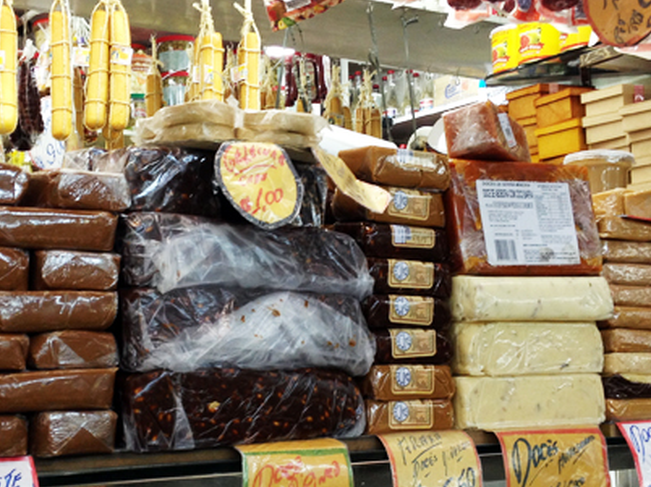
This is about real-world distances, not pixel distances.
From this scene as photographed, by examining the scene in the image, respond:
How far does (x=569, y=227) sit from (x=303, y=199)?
0.60m

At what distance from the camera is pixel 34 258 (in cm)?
148

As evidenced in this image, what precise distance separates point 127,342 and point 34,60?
6.35 feet

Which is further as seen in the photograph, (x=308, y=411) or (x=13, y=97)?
(x=13, y=97)

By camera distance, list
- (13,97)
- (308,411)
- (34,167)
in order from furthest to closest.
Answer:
1. (34,167)
2. (13,97)
3. (308,411)

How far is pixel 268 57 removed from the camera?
3.86 metres

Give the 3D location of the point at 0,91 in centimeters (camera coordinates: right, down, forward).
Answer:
(-88, -41, 262)

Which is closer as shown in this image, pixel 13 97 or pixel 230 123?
pixel 230 123

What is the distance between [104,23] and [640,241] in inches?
62.2

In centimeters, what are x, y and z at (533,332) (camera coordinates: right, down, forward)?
(41, 18, 196)

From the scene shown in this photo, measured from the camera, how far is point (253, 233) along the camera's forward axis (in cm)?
169

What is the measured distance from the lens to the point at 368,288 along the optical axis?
1801mm

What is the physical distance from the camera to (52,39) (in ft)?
9.05

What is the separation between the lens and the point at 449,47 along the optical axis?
430 cm

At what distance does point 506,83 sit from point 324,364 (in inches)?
95.8

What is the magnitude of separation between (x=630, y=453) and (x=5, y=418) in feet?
4.21

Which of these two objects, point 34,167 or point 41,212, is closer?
point 41,212

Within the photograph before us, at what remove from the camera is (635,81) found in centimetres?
376

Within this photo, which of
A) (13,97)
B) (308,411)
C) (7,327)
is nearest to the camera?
(7,327)

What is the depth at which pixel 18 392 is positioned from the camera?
1390 mm

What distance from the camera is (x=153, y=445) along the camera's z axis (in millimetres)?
1508

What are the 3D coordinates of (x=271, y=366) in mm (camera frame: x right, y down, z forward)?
(-93, 211, 1665)

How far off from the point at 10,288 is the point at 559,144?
9.04ft
